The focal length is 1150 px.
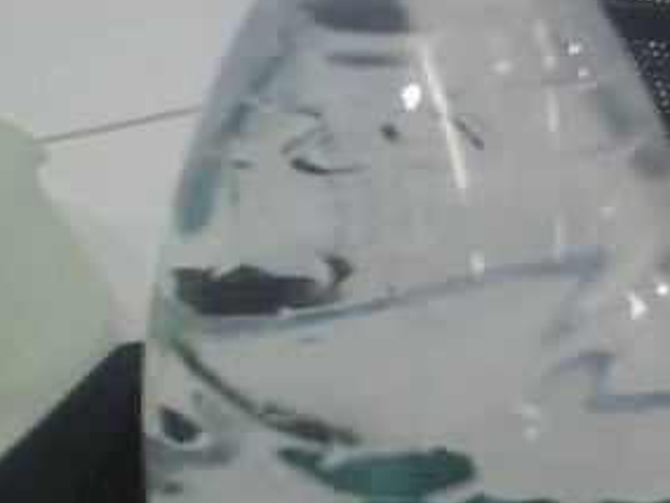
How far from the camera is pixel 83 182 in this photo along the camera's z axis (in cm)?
35.9

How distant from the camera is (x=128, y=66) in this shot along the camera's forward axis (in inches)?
16.69

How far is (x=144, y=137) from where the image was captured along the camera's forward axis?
0.382m

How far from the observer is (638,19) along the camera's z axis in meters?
0.262

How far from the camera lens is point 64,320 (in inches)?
10.33

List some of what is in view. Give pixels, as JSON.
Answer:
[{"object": "bottle", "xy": [433, 313]}]

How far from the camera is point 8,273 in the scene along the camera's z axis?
0.890ft

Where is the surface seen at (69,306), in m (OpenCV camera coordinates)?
(-0.059, 0.012, 0.266)

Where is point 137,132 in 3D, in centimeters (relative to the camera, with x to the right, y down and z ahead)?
(-6.5, -3.9, 38.5)

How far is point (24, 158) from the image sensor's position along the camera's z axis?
29.2 centimetres

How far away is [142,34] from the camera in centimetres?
44.7
